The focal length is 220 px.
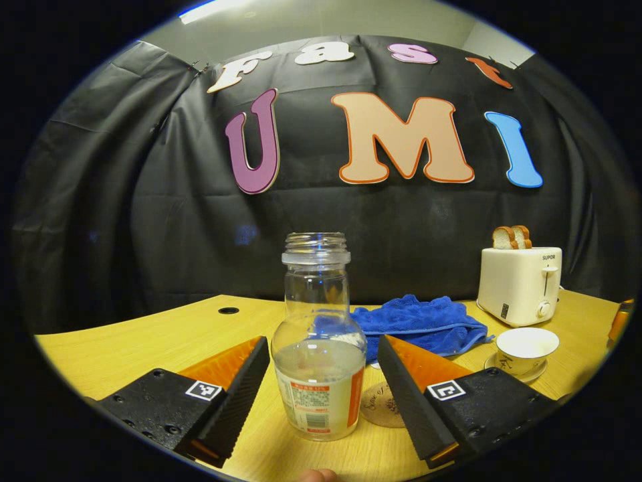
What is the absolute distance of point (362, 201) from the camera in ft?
1.634

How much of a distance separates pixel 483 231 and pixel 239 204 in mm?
678

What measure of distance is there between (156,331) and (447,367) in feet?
1.657

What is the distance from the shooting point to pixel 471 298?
17.71 inches

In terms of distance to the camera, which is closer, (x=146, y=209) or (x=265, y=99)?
(x=265, y=99)

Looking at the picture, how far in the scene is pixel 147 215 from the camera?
58.6 centimetres

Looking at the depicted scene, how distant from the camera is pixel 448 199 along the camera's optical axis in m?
0.444

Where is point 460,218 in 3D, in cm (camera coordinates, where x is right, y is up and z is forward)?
(34.0, 6.4, 44.1)

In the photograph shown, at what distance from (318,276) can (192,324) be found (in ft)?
1.491

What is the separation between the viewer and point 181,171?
61.6 centimetres

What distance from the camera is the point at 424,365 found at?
0.302 feet

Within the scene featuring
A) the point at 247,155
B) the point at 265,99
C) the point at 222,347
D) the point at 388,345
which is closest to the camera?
the point at 388,345

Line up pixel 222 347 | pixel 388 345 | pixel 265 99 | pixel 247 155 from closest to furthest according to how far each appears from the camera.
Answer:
pixel 388 345 → pixel 222 347 → pixel 265 99 → pixel 247 155

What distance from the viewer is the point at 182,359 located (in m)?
0.236

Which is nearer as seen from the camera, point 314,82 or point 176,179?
point 314,82

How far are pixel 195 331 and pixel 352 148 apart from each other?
1.954ft

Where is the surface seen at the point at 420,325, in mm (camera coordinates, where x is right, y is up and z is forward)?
(151, -146, 277)

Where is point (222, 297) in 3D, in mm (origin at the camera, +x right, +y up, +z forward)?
(-324, -208, 626)

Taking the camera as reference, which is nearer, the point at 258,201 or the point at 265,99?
the point at 265,99

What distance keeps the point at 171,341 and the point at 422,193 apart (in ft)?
2.138

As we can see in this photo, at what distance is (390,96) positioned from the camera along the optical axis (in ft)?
1.476

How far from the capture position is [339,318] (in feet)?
0.361

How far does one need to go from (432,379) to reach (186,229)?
75.8 centimetres
